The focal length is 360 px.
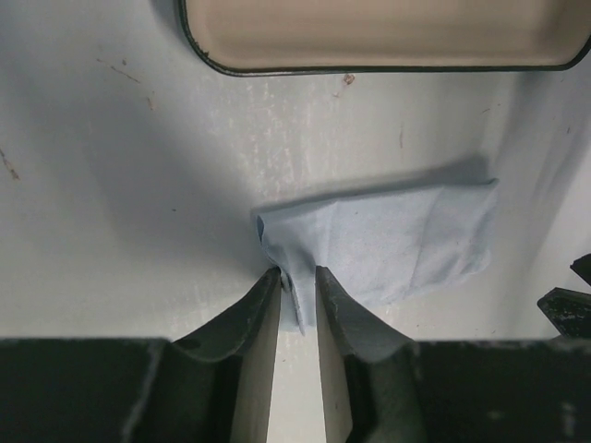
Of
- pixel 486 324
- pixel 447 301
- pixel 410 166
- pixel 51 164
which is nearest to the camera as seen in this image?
pixel 51 164

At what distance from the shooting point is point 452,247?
19.6 cm

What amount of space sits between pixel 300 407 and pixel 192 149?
16.4cm

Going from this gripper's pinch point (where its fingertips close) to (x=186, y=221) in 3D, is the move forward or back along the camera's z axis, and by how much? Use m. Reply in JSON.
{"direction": "back", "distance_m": 0.025}

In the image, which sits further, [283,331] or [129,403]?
[283,331]

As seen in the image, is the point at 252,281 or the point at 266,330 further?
the point at 252,281

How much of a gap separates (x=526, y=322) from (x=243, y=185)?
0.276 metres

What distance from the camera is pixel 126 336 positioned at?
0.138 m

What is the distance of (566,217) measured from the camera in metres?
0.237

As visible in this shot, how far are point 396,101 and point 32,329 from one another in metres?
0.152

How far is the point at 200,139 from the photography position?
0.374 ft

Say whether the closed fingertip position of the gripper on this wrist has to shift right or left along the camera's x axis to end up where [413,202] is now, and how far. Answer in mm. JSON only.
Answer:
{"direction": "right", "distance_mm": 55}

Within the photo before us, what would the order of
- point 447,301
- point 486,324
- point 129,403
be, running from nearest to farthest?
point 129,403
point 447,301
point 486,324

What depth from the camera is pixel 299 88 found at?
0.120 metres

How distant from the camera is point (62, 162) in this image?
0.330 feet

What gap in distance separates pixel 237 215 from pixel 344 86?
60 millimetres

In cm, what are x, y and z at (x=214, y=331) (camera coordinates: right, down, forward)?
(-1.9, 2.4, 8.2)

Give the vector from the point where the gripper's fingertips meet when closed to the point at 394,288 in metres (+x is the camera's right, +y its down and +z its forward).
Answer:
(0.053, 0.016, 0.042)

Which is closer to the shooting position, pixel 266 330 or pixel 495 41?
pixel 266 330

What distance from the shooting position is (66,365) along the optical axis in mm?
33

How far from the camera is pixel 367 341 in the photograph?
0.075 metres

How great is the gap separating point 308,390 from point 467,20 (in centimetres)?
19.3

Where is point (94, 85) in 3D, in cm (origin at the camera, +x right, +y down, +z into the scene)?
(-5.5, -3.7, 9.6)

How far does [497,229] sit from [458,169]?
62 millimetres

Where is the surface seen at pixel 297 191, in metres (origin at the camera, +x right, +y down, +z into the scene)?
(0.000, -0.013, 0.138)

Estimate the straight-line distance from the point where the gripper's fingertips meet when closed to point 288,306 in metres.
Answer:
0.025

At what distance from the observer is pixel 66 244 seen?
11.1 cm
